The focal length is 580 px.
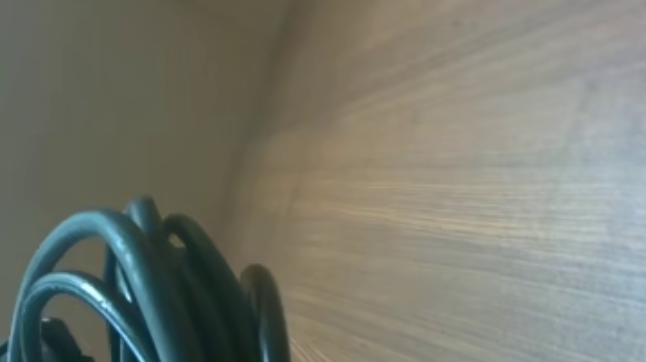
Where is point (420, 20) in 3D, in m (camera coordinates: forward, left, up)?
(0.543, -0.085, 0.142)

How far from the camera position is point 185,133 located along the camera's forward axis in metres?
0.87

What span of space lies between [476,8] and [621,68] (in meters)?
0.17

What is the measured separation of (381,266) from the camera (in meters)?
0.46

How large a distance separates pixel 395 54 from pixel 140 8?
459mm

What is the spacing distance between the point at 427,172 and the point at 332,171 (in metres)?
0.16

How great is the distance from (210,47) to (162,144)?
16.5cm

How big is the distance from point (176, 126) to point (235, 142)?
0.09 meters

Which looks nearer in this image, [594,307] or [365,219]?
[594,307]

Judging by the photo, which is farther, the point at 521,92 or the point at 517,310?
the point at 521,92

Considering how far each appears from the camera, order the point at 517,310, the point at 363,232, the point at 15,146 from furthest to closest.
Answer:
the point at 15,146
the point at 363,232
the point at 517,310

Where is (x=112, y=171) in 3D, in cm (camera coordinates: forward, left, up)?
(83.0, 30.9, 1.5)

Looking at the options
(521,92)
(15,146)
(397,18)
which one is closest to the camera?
(521,92)

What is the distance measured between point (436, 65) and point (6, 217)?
62.5 centimetres

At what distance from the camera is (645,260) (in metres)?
0.28

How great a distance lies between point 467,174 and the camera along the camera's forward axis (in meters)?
0.41

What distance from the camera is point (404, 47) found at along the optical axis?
0.55 meters

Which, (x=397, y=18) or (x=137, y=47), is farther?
(x=137, y=47)

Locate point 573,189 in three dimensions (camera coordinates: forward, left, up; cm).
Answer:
(32.9, -13.4, -0.5)

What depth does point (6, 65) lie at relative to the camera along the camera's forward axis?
782 millimetres

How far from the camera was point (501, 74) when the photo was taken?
0.42 metres

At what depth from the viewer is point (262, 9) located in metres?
0.92

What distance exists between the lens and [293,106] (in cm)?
76.5
